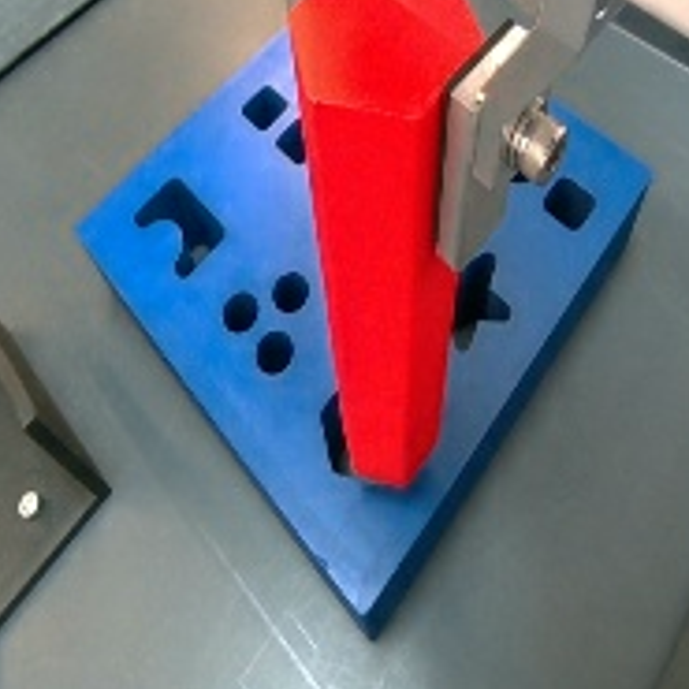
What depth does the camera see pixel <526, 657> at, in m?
0.265
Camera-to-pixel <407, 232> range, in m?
0.130
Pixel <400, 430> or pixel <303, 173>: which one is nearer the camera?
pixel <400, 430>
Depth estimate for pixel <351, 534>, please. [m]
0.246
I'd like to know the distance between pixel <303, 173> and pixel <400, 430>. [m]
0.169
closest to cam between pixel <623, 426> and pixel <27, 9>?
pixel <623, 426>
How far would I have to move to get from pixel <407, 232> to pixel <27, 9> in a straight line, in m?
0.454
